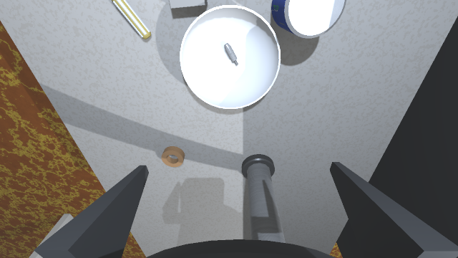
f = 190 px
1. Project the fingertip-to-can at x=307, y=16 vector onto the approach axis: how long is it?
About 7.6 in, forward only.
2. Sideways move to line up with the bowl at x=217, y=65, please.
From here, 1.4 in left.
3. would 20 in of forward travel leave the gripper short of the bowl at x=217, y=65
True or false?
false
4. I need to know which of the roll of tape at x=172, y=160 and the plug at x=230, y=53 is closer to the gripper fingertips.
Should be the plug.
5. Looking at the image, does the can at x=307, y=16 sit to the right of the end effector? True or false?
true
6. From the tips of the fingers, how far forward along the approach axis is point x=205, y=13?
Approximately 10.0 in.
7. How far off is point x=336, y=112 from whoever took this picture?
That's 17.0 in.
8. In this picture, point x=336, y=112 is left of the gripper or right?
Right, as far as I can tell.
